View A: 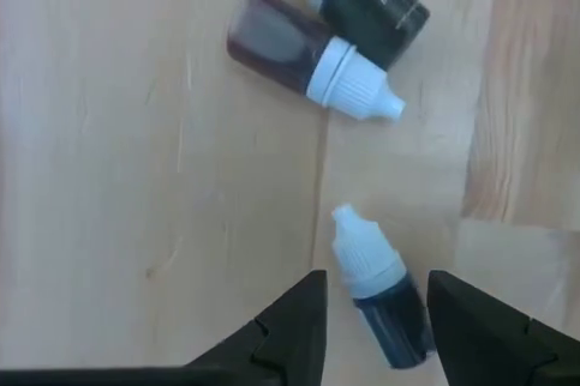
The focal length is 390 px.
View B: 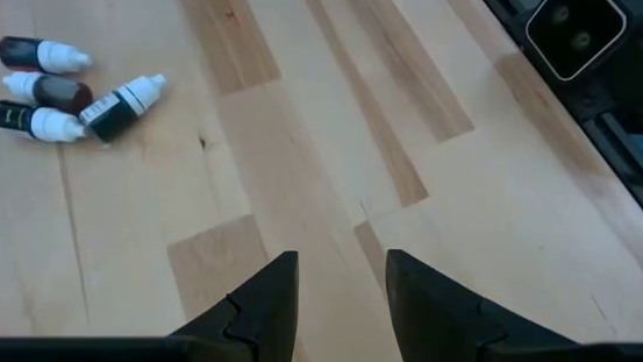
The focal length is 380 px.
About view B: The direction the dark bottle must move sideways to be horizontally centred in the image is right.
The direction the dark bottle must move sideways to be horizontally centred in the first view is left.
